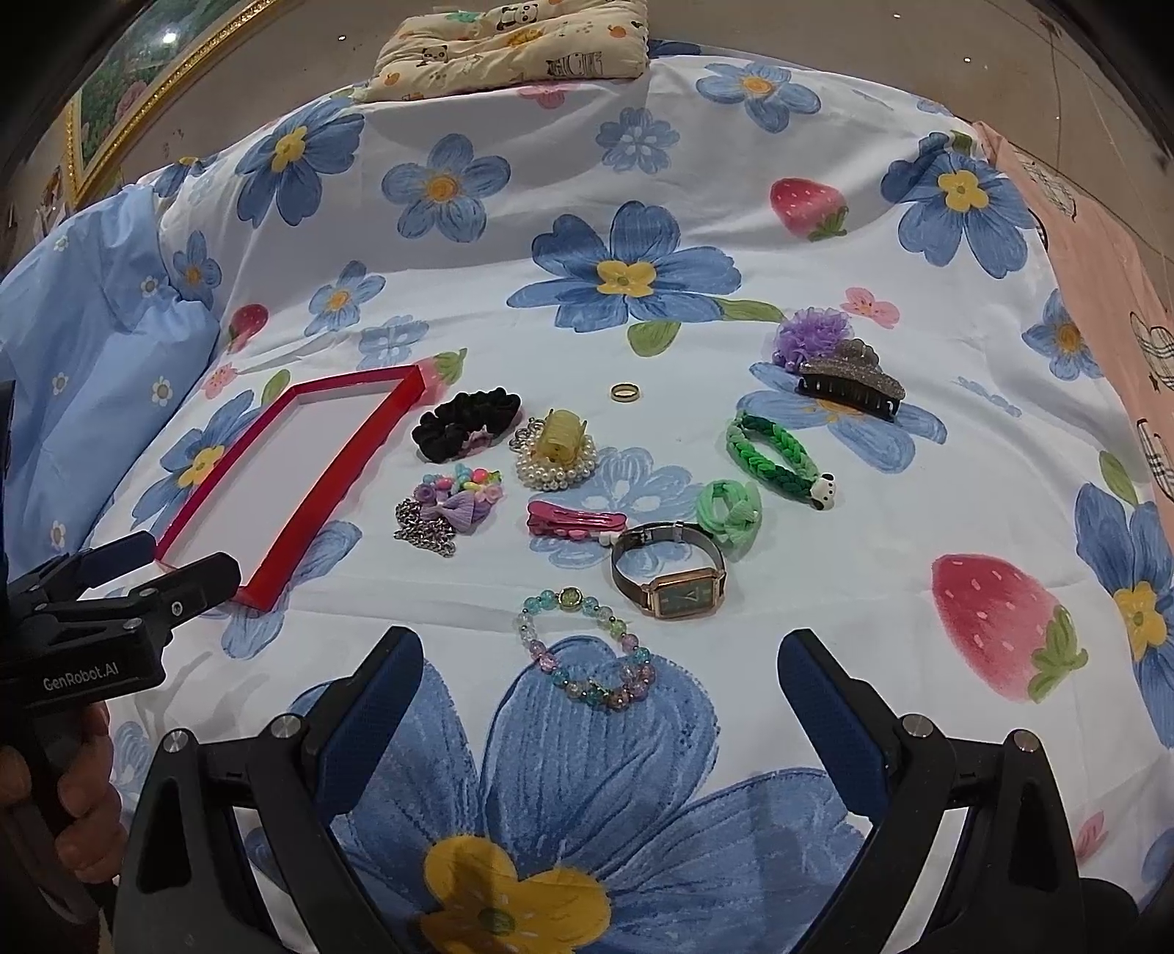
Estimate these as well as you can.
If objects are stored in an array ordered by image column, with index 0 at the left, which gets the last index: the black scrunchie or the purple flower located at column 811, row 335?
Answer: the purple flower
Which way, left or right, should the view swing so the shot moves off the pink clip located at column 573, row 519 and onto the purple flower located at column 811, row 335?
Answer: right
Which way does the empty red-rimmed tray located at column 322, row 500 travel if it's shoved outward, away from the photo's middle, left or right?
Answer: left
